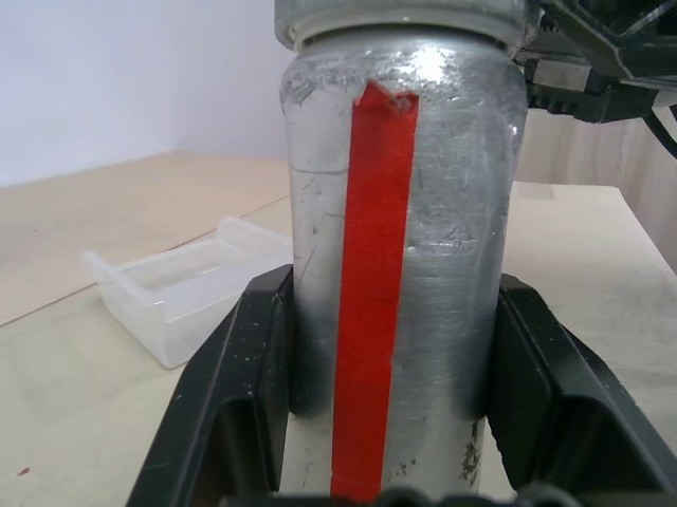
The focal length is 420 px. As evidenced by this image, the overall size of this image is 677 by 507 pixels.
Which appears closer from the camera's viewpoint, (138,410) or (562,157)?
(138,410)

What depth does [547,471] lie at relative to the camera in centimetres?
6.4

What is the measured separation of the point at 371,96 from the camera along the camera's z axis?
6.1cm

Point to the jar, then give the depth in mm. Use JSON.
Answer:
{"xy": [397, 264], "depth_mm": 65}

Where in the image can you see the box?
[184, 296]

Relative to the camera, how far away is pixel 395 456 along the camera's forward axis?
74 mm

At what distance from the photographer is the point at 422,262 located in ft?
0.214

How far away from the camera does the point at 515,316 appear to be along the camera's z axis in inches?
2.80

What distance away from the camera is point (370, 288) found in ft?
0.216

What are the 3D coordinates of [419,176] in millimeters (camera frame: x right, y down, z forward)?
(12, -12, 62)

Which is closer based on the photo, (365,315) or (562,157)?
(365,315)

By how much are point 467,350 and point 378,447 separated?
2.3cm

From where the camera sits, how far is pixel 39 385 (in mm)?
202

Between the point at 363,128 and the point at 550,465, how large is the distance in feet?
0.194

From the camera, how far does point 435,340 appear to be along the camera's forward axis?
69 mm

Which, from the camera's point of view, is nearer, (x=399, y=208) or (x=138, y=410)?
(x=399, y=208)

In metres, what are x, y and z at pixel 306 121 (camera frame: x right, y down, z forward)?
(-0.005, -0.022, 0.068)

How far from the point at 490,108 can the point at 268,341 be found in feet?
0.163
